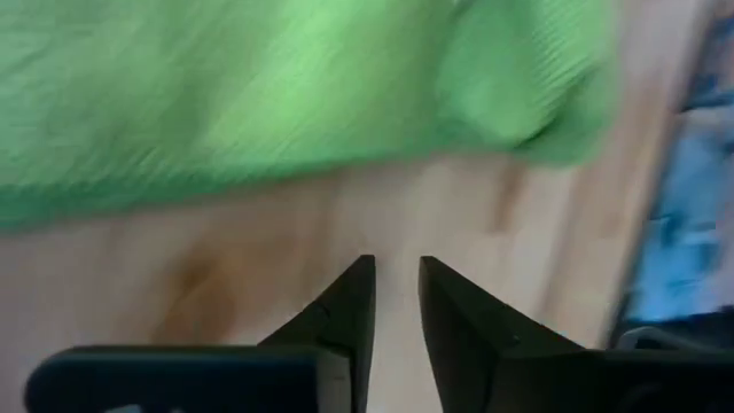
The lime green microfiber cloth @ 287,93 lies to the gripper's left.
